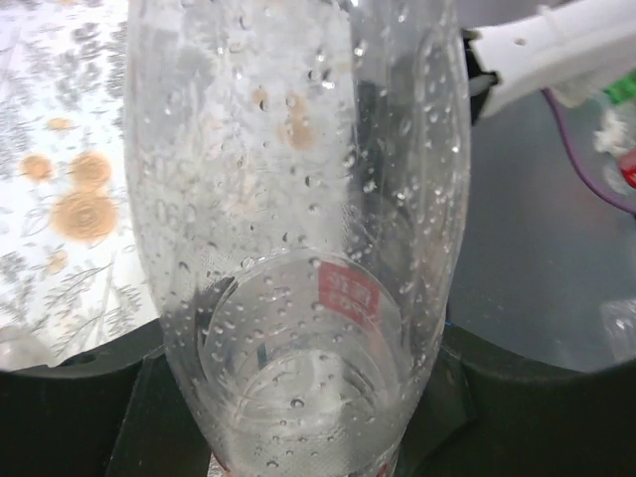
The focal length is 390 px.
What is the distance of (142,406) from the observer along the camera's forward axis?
69 mm

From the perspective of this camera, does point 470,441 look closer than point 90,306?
Yes

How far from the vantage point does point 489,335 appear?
423mm

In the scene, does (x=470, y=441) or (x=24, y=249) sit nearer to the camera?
(x=470, y=441)

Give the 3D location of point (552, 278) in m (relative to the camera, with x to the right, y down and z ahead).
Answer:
(0.308, 0.047, 0.492)

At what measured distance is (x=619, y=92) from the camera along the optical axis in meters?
0.701

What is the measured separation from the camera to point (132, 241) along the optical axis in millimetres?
320

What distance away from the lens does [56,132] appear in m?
0.327

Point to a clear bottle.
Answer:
(298, 199)

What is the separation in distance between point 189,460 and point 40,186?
29.9cm

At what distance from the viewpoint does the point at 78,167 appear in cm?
32.4

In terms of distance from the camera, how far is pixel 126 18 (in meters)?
0.391

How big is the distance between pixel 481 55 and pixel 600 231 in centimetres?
39.7

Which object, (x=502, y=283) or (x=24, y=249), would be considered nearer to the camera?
(x=24, y=249)

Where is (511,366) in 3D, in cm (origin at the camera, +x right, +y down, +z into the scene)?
(3.7, 2.3, 7.0)

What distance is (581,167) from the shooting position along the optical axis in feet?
1.988

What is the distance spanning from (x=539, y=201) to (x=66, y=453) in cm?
60.4

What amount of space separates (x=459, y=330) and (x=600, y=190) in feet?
2.183
